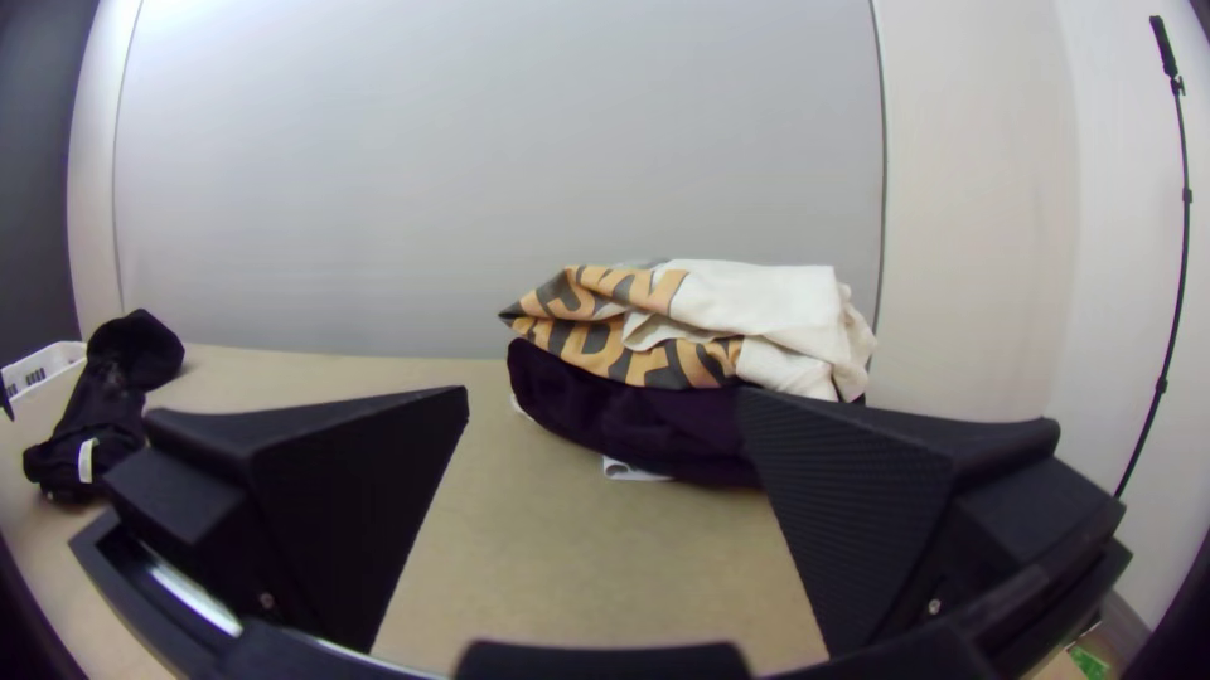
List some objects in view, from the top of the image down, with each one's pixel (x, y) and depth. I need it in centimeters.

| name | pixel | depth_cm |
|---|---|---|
| dark purple folded cloth | [692, 435] | 28.5 |
| black fabric item | [858, 495] | 5.6 |

